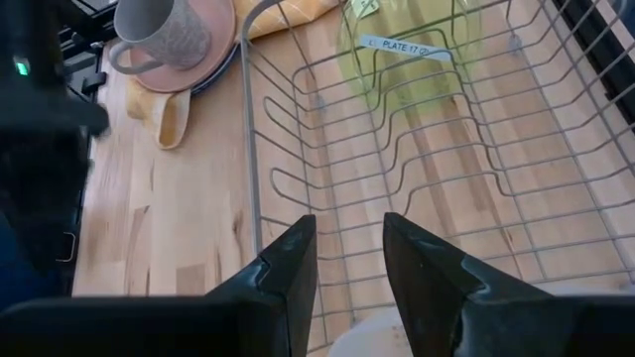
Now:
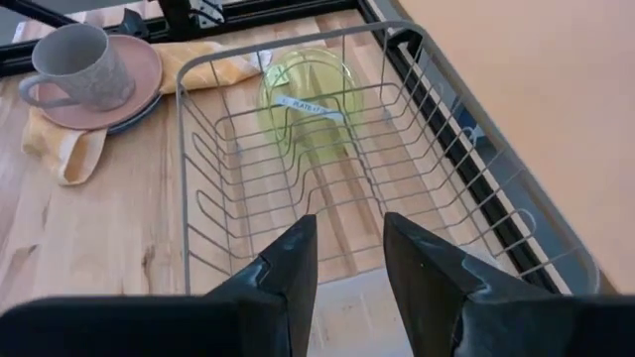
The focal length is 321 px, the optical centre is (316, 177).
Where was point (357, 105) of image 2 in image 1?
[472, 33]
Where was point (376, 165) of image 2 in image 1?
[496, 118]
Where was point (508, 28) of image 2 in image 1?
out of view
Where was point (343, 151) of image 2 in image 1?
[452, 104]
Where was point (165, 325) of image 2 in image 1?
on the gripper
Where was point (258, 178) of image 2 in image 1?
[344, 140]
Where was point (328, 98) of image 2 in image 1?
[432, 30]
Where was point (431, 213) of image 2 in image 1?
[575, 188]
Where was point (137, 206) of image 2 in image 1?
[224, 171]
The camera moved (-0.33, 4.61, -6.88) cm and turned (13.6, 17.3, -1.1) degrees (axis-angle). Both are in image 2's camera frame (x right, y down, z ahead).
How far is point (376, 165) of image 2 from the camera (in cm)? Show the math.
Match in image 1: (496, 118)
Lens distortion: small
Without the rotation = (496, 118) rotated by (-13.6, -17.3, 1.1) degrees = (383, 200)
Parallax in y = 200 - 165 = 35 px
Pixels from centre = 200 - 177 = 23 px
Depth = (focal length · move down - pixels from centre · move ahead) / parallax = (321 · 4.61 - 23 · (-6.88)) / 35 = (1479.81 - (-158.24)) / 35 = 1638.05 / 35 = 46.8 cm
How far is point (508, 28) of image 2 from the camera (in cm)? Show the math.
Match in image 1: out of view, so can't triangulate
Depth by eye ≈ 63.5 cm
